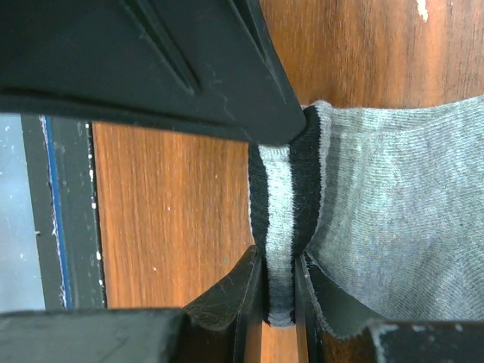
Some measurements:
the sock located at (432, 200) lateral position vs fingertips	right 2.0in
